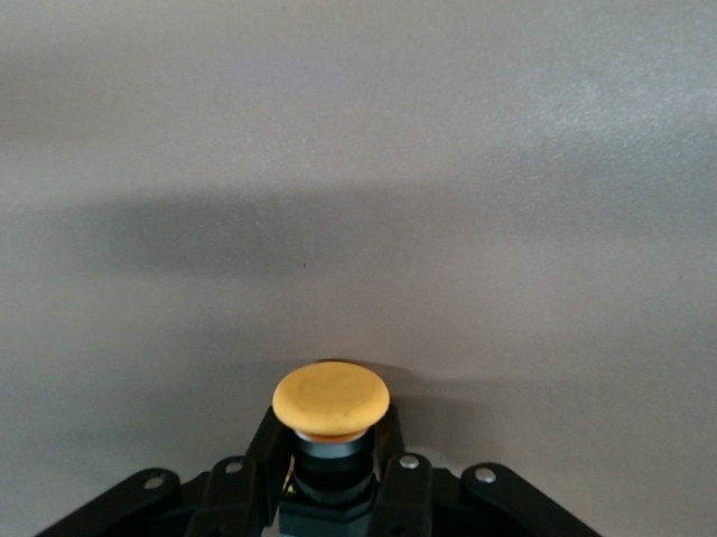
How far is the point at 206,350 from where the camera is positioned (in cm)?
16.5

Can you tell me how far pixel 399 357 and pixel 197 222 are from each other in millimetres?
86

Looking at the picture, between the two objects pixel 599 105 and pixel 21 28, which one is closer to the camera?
pixel 599 105

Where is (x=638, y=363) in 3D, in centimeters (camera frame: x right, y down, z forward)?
(9.0, 3.0, 14.0)

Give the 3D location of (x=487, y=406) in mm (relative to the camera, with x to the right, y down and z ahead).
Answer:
(45, 48, 153)

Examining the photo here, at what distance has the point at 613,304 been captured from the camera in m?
0.14

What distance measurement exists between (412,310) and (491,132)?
63 millimetres

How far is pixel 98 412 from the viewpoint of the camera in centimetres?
18.2

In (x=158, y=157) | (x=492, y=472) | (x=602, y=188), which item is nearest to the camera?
(x=492, y=472)

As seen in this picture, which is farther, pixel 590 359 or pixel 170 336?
pixel 170 336

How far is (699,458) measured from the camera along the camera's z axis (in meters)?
0.14

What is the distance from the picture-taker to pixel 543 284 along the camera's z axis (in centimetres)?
14.0

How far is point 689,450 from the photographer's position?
0.14 meters

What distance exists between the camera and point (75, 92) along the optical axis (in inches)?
5.97

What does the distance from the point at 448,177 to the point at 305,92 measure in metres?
0.05

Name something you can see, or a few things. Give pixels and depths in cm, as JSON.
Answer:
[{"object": "orange cap", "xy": [333, 401], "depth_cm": 13.5}]

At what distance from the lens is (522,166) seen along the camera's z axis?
134mm

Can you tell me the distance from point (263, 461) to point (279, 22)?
133 mm
